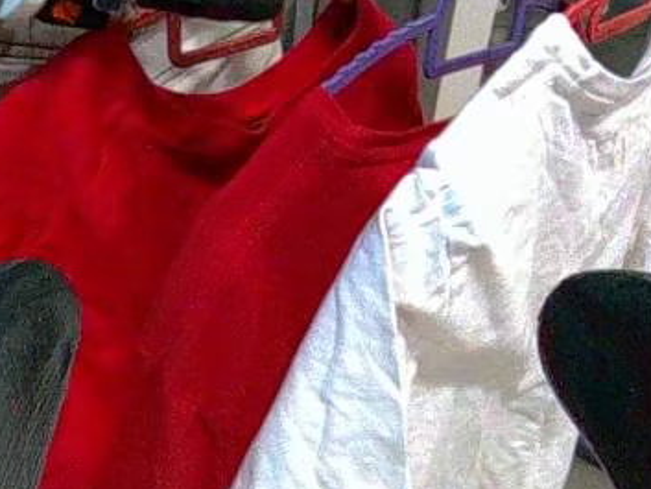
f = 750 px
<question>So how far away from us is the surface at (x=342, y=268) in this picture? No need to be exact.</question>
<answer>30cm.</answer>
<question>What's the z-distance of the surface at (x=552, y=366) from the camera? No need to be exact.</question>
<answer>11cm.</answer>
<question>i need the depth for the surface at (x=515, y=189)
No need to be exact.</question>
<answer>32cm.</answer>
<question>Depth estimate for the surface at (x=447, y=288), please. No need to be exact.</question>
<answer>30cm.</answer>
